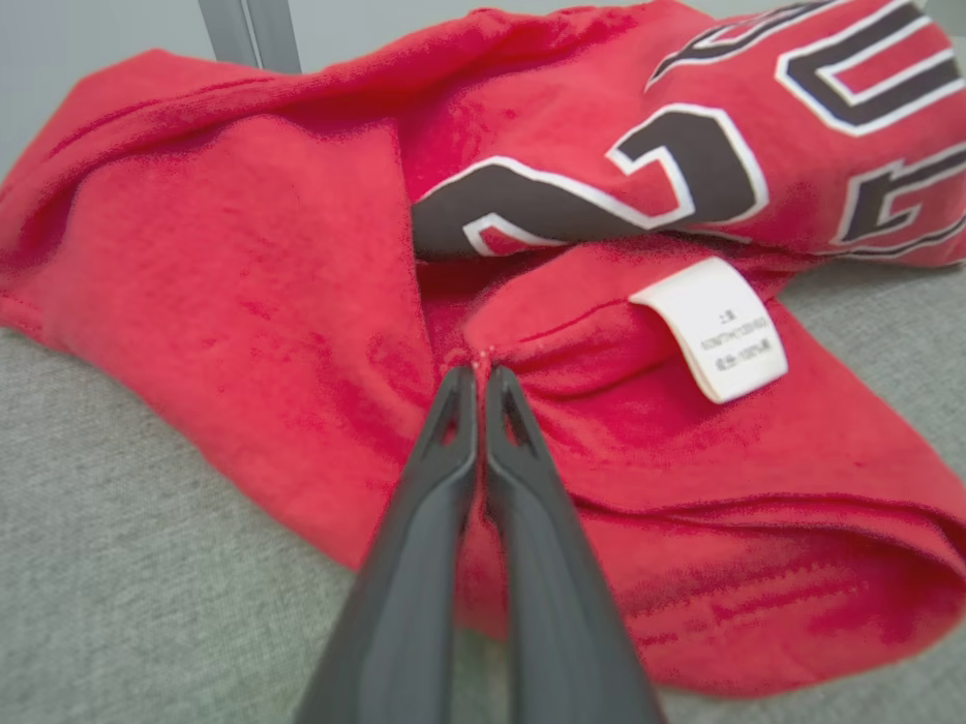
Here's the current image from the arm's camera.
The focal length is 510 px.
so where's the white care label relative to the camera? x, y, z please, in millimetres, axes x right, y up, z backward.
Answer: (51, 11, -107)
